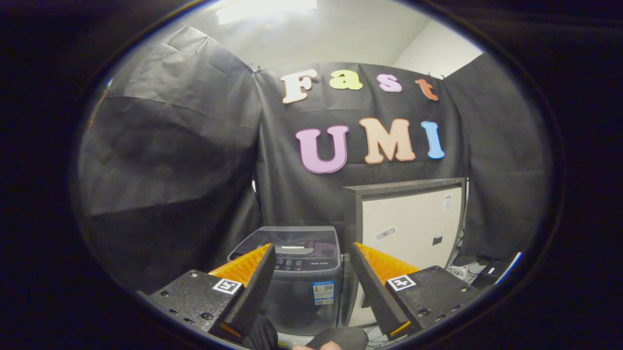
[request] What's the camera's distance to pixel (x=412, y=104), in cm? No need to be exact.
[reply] 38 cm
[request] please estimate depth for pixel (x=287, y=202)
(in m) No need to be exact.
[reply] 0.43 m
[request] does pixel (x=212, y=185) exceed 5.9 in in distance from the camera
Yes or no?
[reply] Yes
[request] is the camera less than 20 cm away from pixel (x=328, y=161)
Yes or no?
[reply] No
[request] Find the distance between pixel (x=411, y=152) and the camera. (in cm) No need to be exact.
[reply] 39 cm
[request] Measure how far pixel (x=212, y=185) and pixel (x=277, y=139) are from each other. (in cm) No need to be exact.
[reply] 23 cm
